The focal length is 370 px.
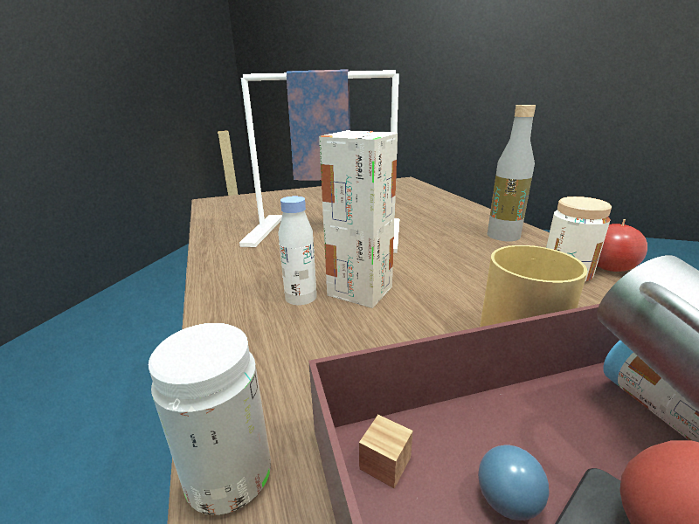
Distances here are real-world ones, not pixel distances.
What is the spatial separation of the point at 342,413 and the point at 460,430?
99mm

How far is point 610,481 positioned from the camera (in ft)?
0.841

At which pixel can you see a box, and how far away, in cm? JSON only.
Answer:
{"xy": [358, 213], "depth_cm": 43.8}

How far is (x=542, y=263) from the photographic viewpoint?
42.1 centimetres

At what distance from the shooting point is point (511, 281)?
36.2 centimetres

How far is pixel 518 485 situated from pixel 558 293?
0.615ft

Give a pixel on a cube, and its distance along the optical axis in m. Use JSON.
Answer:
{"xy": [385, 451], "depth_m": 0.258}

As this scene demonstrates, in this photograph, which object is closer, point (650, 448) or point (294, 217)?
point (650, 448)

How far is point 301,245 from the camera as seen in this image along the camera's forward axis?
18.13 inches

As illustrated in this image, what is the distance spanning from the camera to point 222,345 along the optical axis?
227mm

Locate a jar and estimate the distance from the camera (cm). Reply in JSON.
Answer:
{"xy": [211, 416], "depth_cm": 21.1}

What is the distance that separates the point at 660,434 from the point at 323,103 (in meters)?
0.597

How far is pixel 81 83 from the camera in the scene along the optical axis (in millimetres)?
2088

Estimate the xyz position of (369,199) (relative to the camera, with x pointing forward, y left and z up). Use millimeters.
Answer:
(424, -23, 72)

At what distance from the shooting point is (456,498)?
0.256 metres

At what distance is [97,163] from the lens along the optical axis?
2230mm

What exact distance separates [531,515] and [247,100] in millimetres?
667

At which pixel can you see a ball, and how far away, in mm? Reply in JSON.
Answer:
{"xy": [513, 482], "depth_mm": 227}

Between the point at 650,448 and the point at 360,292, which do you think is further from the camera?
the point at 360,292

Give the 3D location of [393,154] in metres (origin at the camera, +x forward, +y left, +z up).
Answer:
(0.445, -0.053, 0.130)
